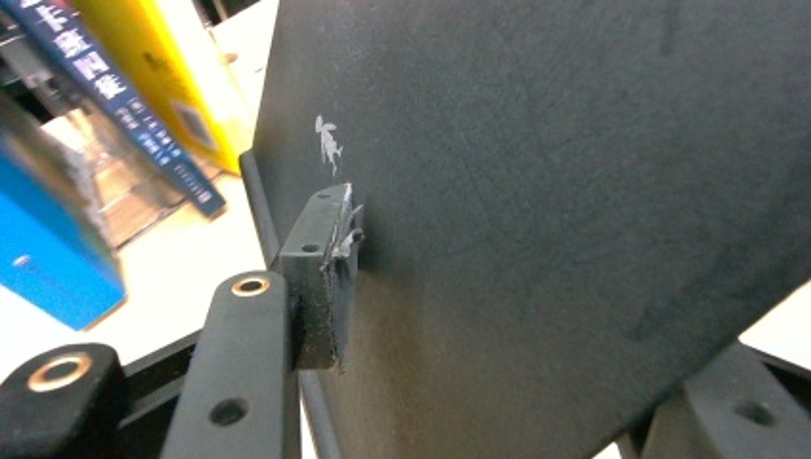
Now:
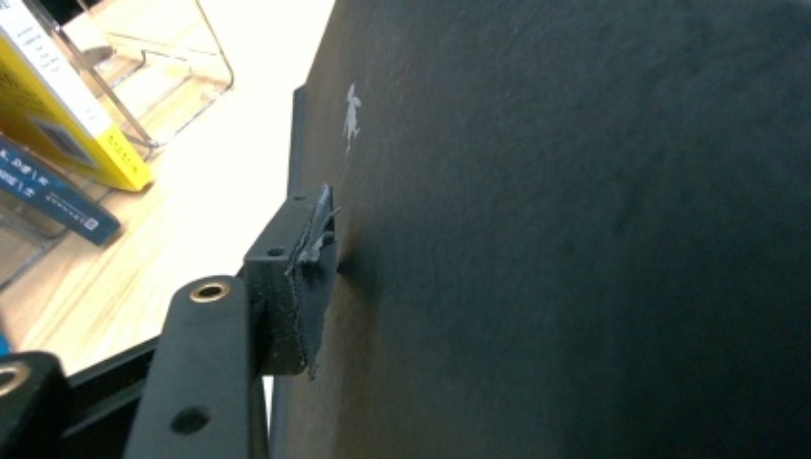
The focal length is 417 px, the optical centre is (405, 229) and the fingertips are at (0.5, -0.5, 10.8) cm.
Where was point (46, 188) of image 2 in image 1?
[177, 159]
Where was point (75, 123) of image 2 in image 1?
[208, 108]
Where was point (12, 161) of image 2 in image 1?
[158, 132]
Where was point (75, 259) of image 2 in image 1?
[185, 227]
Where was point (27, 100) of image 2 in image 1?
[174, 85]
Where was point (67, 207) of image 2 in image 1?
[190, 178]
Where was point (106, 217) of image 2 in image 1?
[216, 192]
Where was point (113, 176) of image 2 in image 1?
[226, 160]
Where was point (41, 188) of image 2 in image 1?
[173, 158]
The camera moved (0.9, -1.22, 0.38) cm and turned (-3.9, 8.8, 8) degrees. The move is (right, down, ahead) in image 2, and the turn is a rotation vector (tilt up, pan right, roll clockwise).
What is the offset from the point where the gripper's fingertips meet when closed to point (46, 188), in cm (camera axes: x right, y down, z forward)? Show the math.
Match in image 1: (177, 159)
Lens distortion: small
Corrected for the turn = (177, 159) rotated by (3.9, -8.8, -8) degrees = (71, 162)
Parallax in y = 162 - 188 = -26 px
Pixels from centre = 162 - 229 = -67 px
Depth = (focal length × move down - pixels from centre × move ahead) / parallax = (417 × (-1.22) - (-67) × 0.38) / (-26) = (-508.74 - (-25.46)) / (-26) = -483.28 / (-26) = 18.6 cm
Right of the camera ≈ -16.2 cm
Down from the camera ≈ -1.9 cm
Offset = (right, down, depth) - fingertips = (-16.2, -1.9, 18.6) - (0.5, -0.5, 10.8) = (-16.7, -1.4, 7.8) cm
Between the fingers? no
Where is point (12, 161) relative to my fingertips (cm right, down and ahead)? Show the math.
Match in image 1: (158, 132)
Lens distortion: small
Corrected for the turn = (158, 132) rotated by (3.9, -8.8, -8) degrees = (41, 134)
Parallax in x = 41 - 12 = 29 px
Pixels from centre = 41 - 405 = -364 px
Depth = (focal length × move right - pixels from centre × move ahead) / parallax = (417 × 0.9 - (-364) × 0.38) / 29 = (375.3 - (-138.32)) / 29 = 513.62 / 29 = 17.7 cm
Right of the camera ≈ -16.9 cm
Down from the camera ≈ -2.9 cm
Offset = (right, down, depth) - fingertips = (-16.9, -2.9, 17.7) - (0.5, -0.5, 10.8) = (-17.4, -2.4, 6.9) cm
Between the fingers? no
